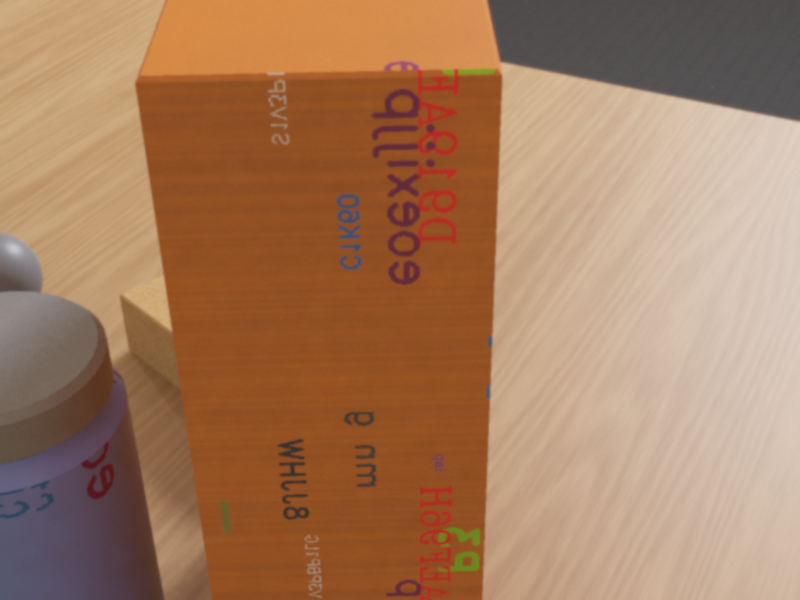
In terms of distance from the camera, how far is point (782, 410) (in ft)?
1.528

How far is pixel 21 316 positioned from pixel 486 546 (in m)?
0.179

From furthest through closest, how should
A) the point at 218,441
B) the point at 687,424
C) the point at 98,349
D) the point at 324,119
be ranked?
1. the point at 687,424
2. the point at 98,349
3. the point at 218,441
4. the point at 324,119

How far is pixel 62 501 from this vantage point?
0.971 ft

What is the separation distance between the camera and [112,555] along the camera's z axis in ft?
1.041

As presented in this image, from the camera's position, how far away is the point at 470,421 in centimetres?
22.2

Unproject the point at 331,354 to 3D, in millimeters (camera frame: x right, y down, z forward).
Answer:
(-12, 10, 212)

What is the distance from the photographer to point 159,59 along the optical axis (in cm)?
18.7

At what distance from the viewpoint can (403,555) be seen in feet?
0.793

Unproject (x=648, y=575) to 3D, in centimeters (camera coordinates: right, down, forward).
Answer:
(8.2, 9.0, 39.9)

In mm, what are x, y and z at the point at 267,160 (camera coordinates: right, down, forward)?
(-21, -22, 190)

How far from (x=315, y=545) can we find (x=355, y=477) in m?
0.020

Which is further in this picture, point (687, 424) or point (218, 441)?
point (687, 424)

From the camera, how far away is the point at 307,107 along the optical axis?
0.607 feet

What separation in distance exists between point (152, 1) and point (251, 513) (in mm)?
650

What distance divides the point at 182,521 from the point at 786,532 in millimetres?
207

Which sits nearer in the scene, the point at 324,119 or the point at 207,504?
the point at 324,119

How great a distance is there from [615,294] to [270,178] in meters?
0.358

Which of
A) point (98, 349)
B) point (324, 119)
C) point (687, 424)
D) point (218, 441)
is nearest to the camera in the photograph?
point (324, 119)

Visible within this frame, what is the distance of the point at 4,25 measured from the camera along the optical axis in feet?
2.590

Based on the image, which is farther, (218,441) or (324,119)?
(218,441)

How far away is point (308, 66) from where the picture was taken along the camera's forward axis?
18.4 cm

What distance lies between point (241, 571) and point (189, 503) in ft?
0.627
